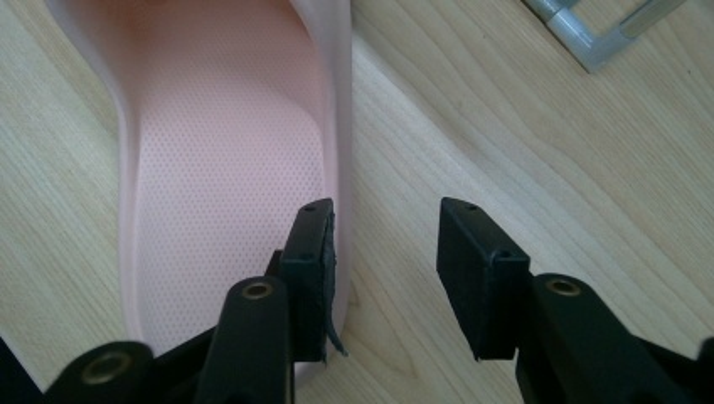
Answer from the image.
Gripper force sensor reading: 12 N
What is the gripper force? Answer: 12 N
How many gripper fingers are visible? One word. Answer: Two
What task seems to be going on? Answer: The gripper seems to be about to grasp the side of the pink slipper-like object.
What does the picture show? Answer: A black two-fingered gripper is over a light wood-grain surface with a pink, slipper-like object with a textured inside and part of a grey tubular frame.
What distance separates pixel (605,78) from the camera? Answer: About 192 mm
